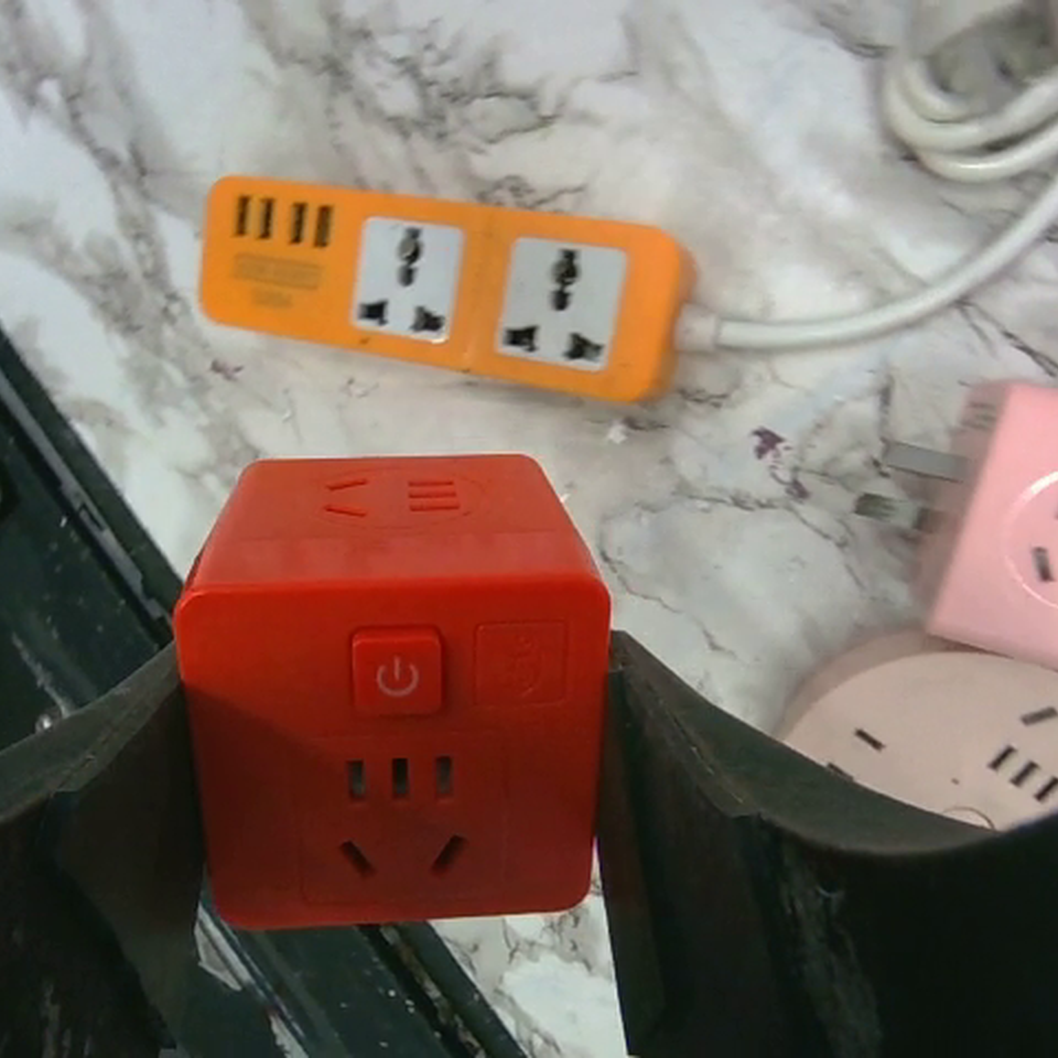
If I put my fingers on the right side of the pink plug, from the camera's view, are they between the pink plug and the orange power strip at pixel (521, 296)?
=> No.
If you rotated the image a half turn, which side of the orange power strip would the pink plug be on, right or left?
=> Left.
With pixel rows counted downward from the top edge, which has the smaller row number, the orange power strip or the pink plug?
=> The orange power strip.
